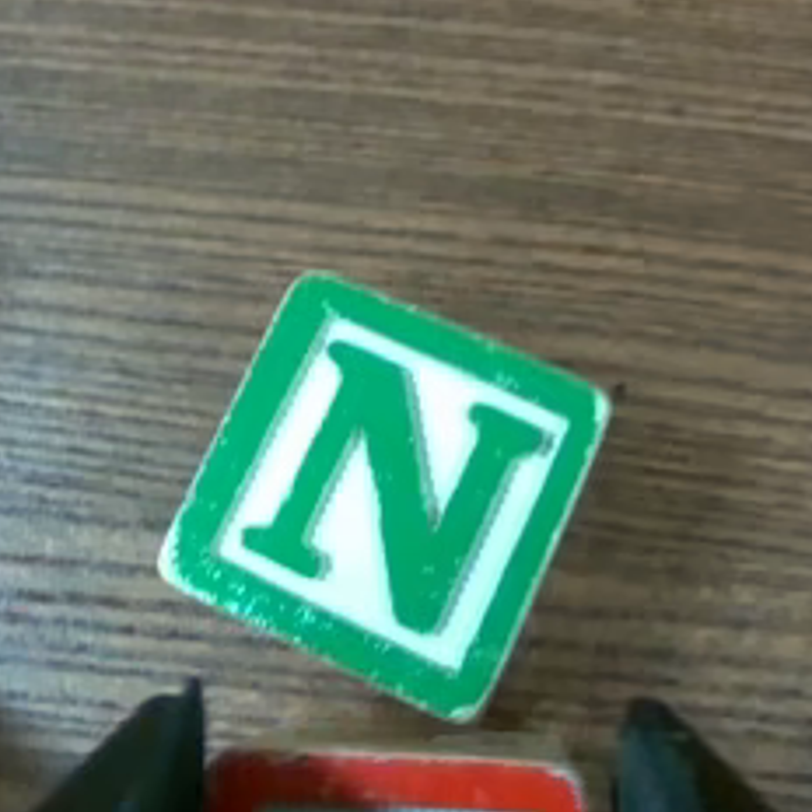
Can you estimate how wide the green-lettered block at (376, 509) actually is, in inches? 1.2 inches
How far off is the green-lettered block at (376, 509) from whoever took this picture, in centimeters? 9.5 centimeters
